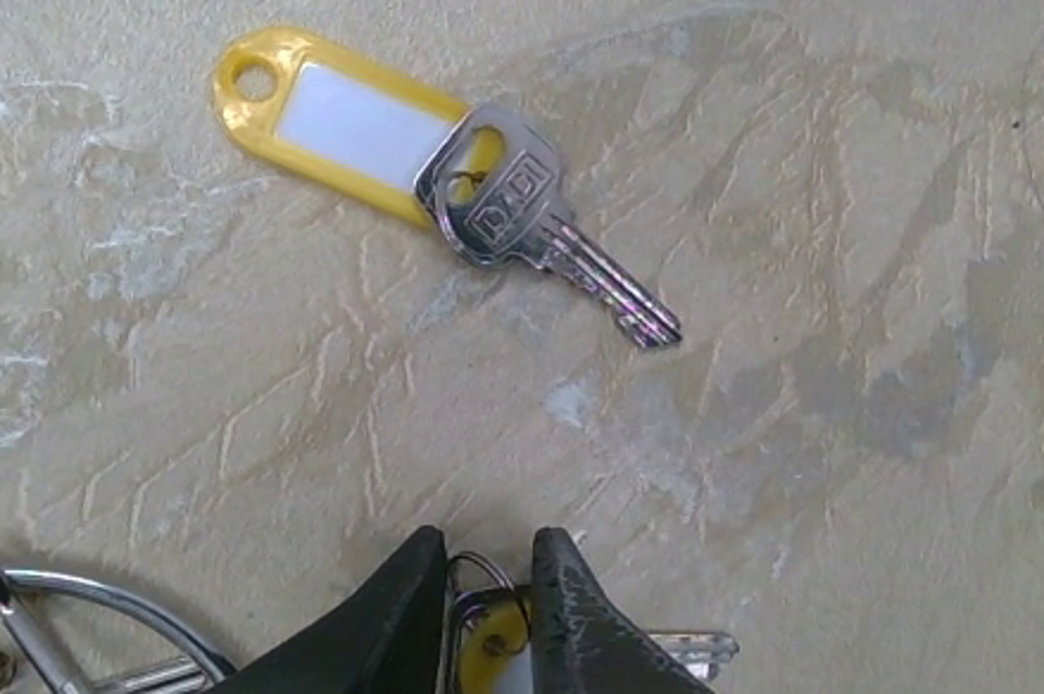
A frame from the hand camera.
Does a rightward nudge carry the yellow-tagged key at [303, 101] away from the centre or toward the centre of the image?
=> Toward the centre
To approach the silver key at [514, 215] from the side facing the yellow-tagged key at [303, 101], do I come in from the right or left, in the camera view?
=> Left
